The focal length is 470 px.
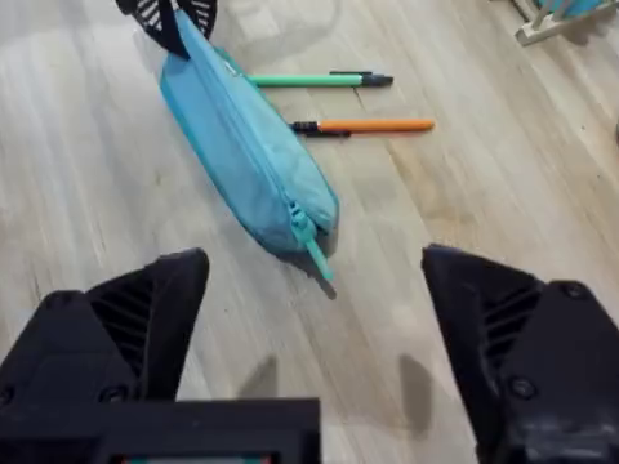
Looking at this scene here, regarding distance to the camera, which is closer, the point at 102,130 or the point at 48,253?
the point at 48,253

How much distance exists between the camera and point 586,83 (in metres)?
0.481

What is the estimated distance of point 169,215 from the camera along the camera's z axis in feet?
1.409

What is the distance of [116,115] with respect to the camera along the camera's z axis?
1.516 ft

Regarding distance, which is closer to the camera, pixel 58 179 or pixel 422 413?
pixel 422 413

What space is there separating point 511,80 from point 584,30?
111 millimetres

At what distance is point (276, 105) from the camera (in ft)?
1.532

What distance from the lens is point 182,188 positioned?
0.438 m

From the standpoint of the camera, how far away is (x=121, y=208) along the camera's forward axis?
431 millimetres

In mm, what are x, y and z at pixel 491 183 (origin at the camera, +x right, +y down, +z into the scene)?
(172, -46, 443)

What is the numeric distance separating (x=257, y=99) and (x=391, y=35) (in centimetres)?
20.9

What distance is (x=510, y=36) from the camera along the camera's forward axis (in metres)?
0.499

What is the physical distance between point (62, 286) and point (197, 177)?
0.150 meters

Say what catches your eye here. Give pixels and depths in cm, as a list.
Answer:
- bag (243, 142): 35.6 cm

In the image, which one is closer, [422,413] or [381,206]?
[422,413]

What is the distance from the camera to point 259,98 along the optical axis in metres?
0.373

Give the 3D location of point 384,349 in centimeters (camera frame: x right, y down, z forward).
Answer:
(6.3, 9.8, 39.3)

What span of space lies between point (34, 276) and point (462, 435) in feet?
1.249
